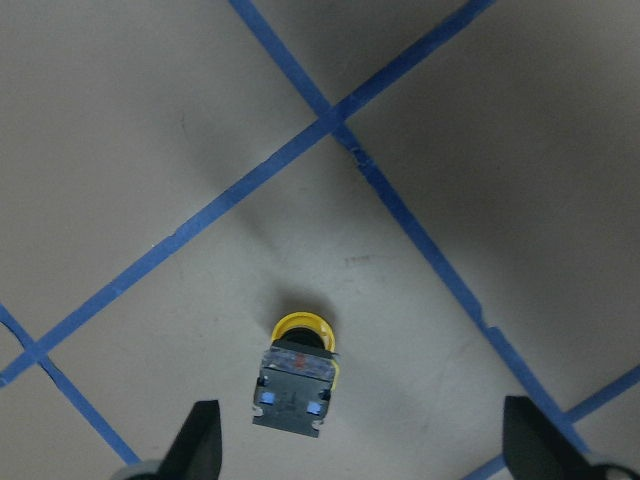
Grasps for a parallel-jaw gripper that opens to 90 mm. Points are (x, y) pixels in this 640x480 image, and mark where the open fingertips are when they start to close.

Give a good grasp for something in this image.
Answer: [[243, 360], [350, 384]]

